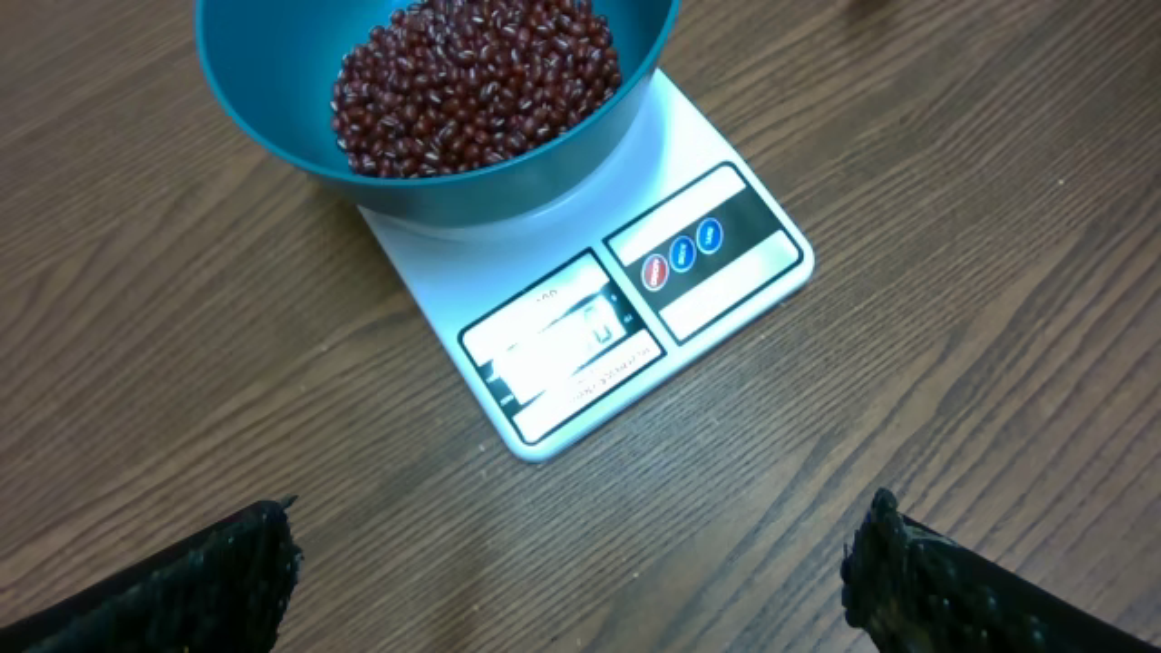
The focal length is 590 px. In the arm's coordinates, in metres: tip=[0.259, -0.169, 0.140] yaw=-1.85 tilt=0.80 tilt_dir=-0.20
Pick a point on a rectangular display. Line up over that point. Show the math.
Rectangular display: pixel (563, 343)
Spot straight below the gripper: (607, 539)
Gap right in the image ~ -0.018 m
Gap up in the image ~ 0.076 m
Image right, in the arm's axes = (cos(yaw), sin(yaw)) = (cos(-1.85), sin(-1.85)) = (-0.276, -0.961)
Image up, in the arm's axes = (-sin(yaw), cos(yaw)) = (0.961, -0.276)
Move = gap right * image right + gap up * image up = -0.018 * (-0.276, -0.961) + 0.076 * (0.961, -0.276) = (0.078, -0.004) m
Target = tip + move = (0.259, -0.169) + (0.078, -0.004) = (0.337, -0.173) m
Length of the move = sqrt(0.078**2 + (-0.004)**2) = 0.078 m
Lined up already (within 0.02 m)? 0.078 >= 0.02, so no
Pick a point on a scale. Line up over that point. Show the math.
Scale: pixel (577, 296)
Spot straight below the gripper: (607, 539)
Gap right in the image ~ -0.012 m
Gap up in the image ~ 0.096 m
Image right, in the arm's axes = (cos(yaw), sin(yaw)) = (cos(-1.85), sin(-1.85)) = (-0.276, -0.961)
Image up, in the arm's axes = (-sin(yaw), cos(yaw)) = (0.961, -0.276)
Move = gap right * image right + gap up * image up = -0.012 * (-0.276, -0.961) + 0.096 * (0.961, -0.276) = (0.096, -0.015) m
Target = tip + move = (0.259, -0.169) + (0.096, -0.015) = (0.355, -0.184) m
Length of the move = sqrt(0.096**2 + (-0.015)**2) = 0.097 m
Lined up already (within 0.02 m)? 0.097 >= 0.02, so no
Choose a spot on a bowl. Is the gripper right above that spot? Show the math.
Bowl: pixel (276, 44)
Spot straight below the gripper: (607, 539)
Gap right in the image ~ -0.129 m
Gap up in the image ~ 0.182 m
Image right, in the arm's axes = (cos(yaw), sin(yaw)) = (cos(-1.85), sin(-1.85)) = (-0.276, -0.961)
Image up, in the arm's axes = (-sin(yaw), cos(yaw)) = (0.961, -0.276)
Move = gap right * image right + gap up * image up = -0.129 * (-0.276, -0.961) + 0.182 * (0.961, -0.276) = (0.211, 0.074) m
Target = tip + move = (0.259, -0.169) + (0.211, 0.074) = (0.470, -0.095) m
Length of the move = sqrt(0.211**2 + 0.074**2) = 0.224 m
Lined up (within 0.02 m)? 0.224 >= 0.02, so no
